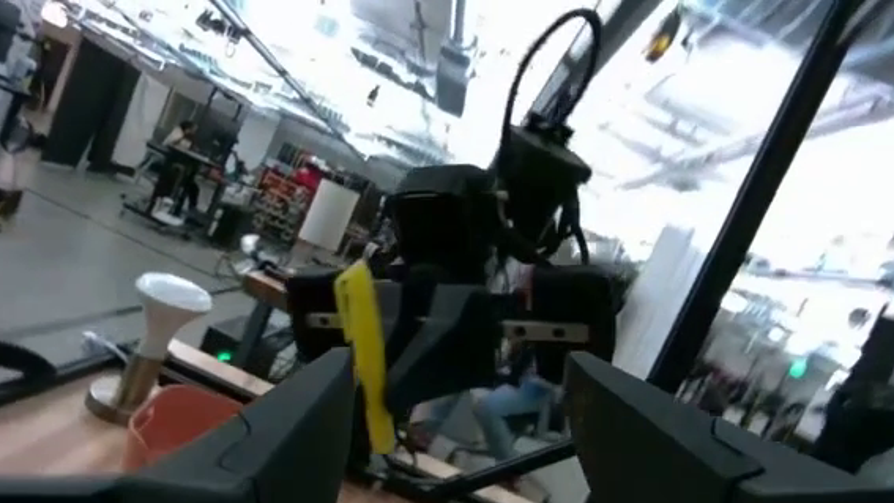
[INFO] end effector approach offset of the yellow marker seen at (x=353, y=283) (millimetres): 101
